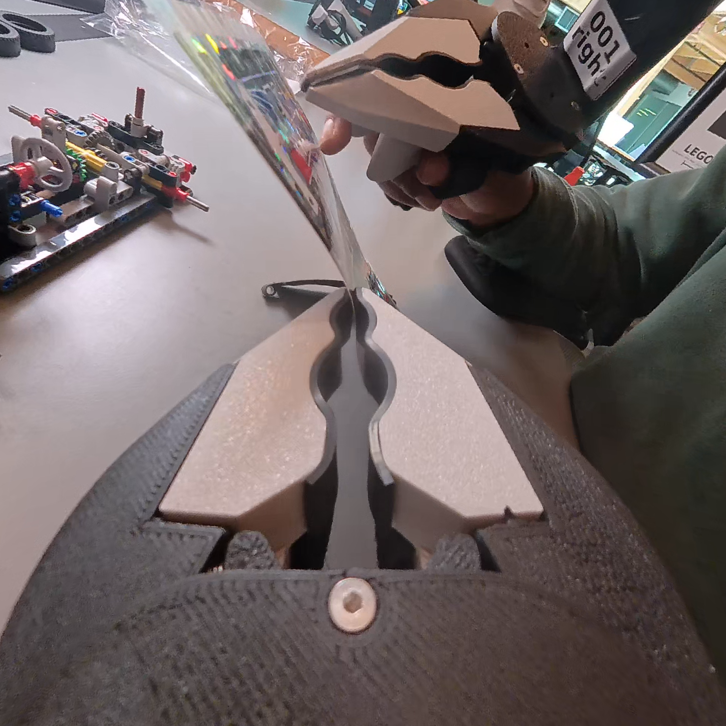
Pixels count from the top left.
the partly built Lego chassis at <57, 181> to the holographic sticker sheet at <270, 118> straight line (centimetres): 15
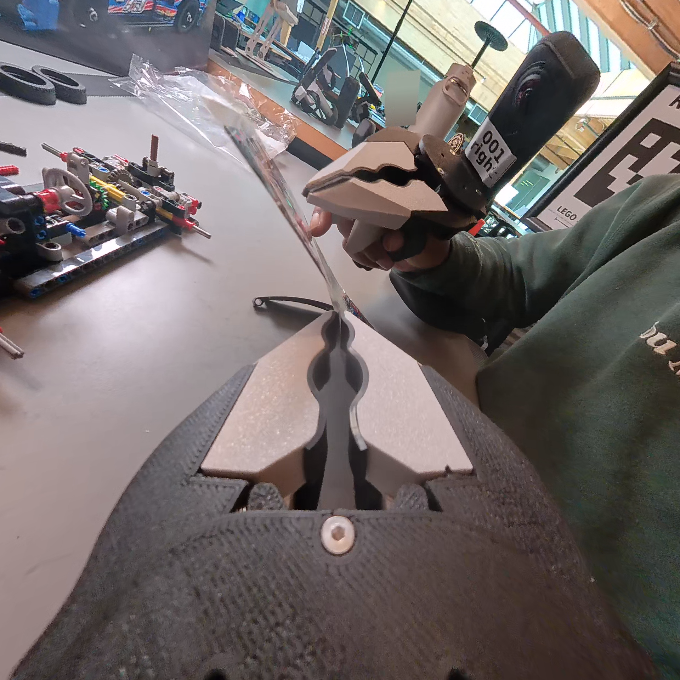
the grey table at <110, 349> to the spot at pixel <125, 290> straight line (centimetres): 5
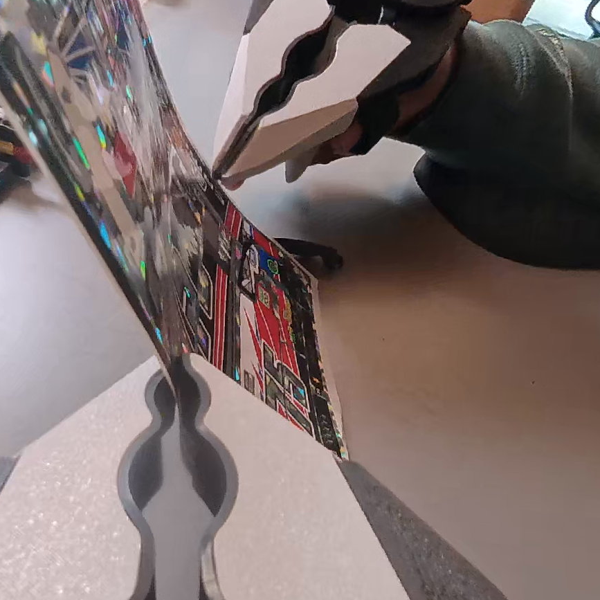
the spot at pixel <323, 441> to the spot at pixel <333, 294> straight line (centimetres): 11
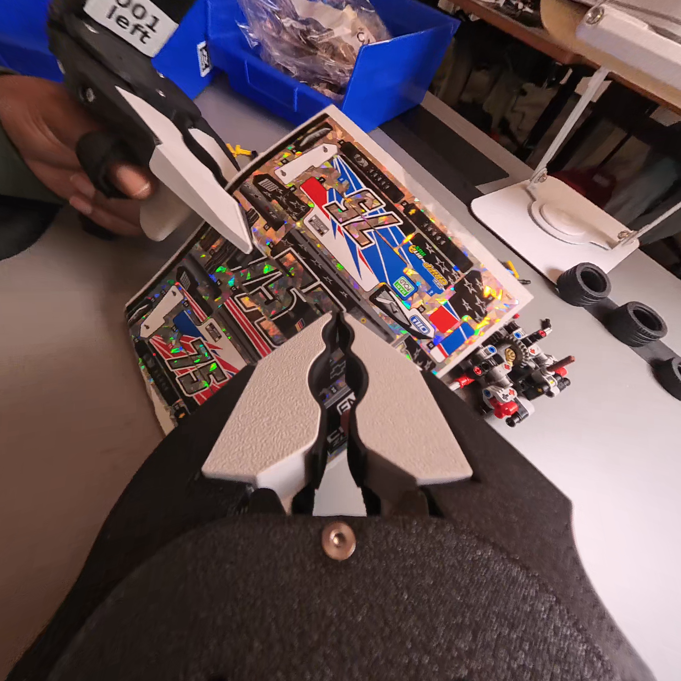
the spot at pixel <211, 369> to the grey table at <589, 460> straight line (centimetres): 28
